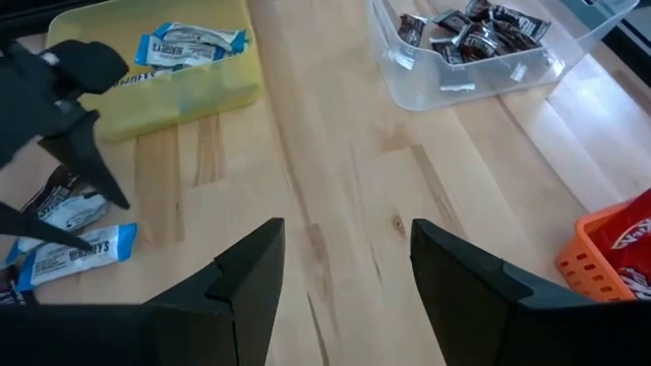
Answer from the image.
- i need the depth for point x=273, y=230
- 9.4 cm
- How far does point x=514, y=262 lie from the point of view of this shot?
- 24.8 cm
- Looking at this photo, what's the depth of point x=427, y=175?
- 28.7 cm
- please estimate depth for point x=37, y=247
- 26.4 cm
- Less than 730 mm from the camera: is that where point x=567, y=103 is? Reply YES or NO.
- YES
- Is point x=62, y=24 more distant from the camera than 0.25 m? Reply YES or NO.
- YES
